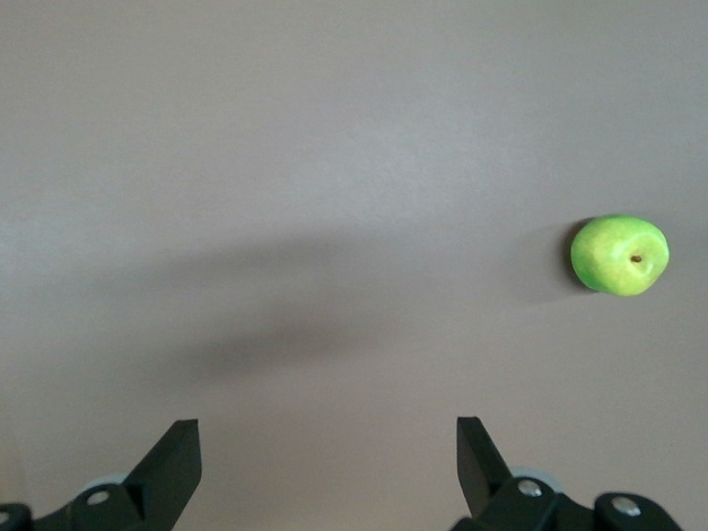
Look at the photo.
What depth would a depth sensor at the camera report for point 405,77 (centimeters)? -> ~44.2 cm
What's the as-the-crow-flies distance from point 182,119 to point 664,205 (centimeters)? -> ~51.7 cm
Distance of point 398,111 relative to point 518,284 (centimeters)? -> ~22.4 cm
For this image, determine the depth of point 444,407. In centimeters, please. -> ~48.6 cm
For the log: distance between point 444,407 and point 405,77 (centimeters)? -> ~35.5 cm
Point 398,111 is how far from the camera (centimeters)? -> ~44.5 cm
